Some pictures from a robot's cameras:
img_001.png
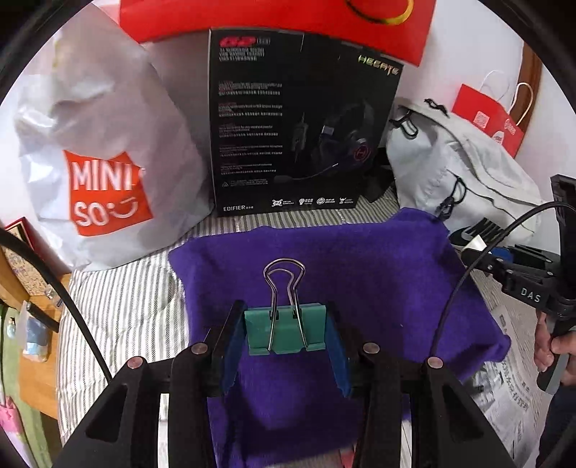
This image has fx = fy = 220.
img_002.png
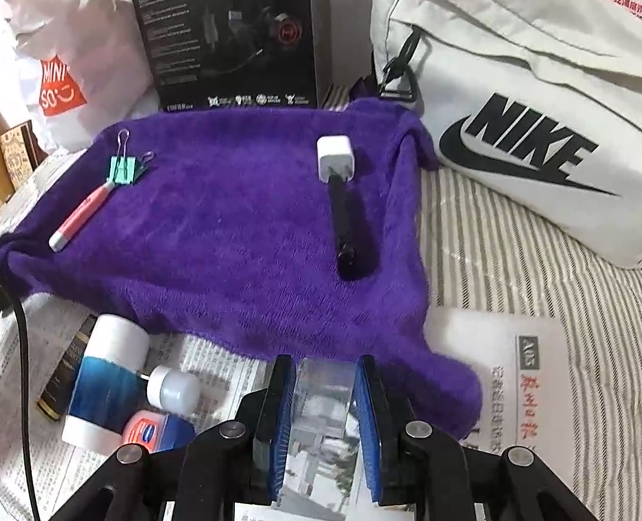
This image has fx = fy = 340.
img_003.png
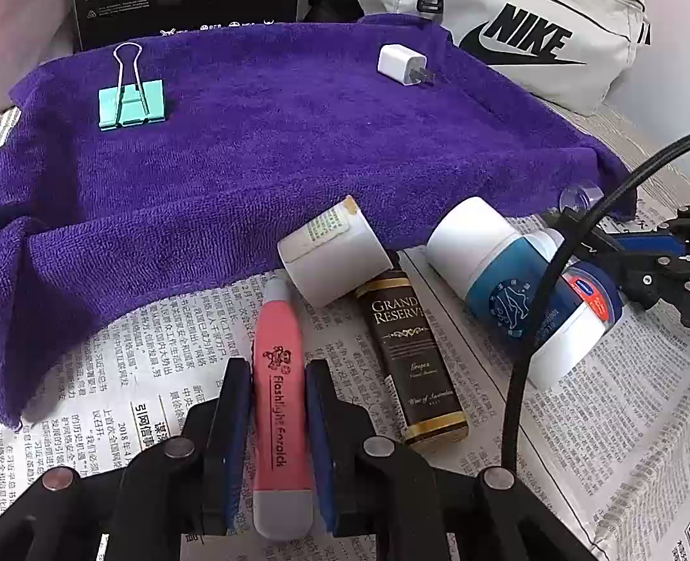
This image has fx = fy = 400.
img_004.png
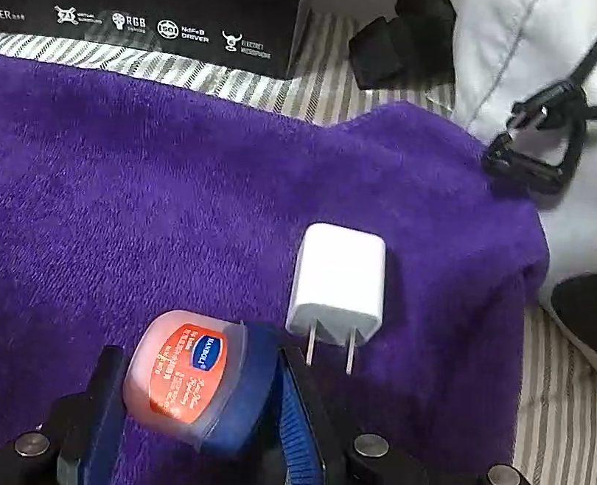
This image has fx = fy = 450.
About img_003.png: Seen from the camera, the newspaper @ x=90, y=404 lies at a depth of 10.6 cm.
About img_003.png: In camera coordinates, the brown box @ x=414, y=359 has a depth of 13.1 cm.
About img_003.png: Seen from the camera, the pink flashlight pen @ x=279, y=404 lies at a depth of 10.8 cm.
